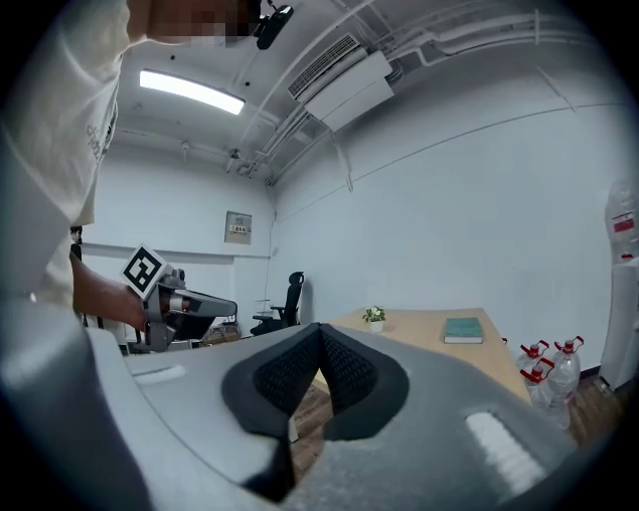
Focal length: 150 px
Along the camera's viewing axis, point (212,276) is 2.07 metres out.
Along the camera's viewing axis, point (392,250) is 1.26 metres out.
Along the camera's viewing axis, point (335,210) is 1.75 metres out.
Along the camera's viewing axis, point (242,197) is 2.42 metres out.
